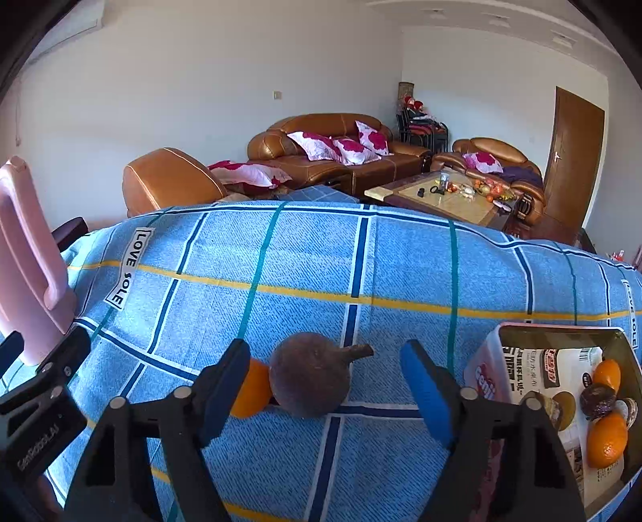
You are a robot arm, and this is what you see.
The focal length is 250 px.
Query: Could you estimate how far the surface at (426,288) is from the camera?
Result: Estimated at 17.4 cm.
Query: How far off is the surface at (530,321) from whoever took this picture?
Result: The depth is 15.3 cm.
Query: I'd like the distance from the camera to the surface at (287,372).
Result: 11.7 cm or so.
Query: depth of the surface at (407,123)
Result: The depth is 298.3 cm.
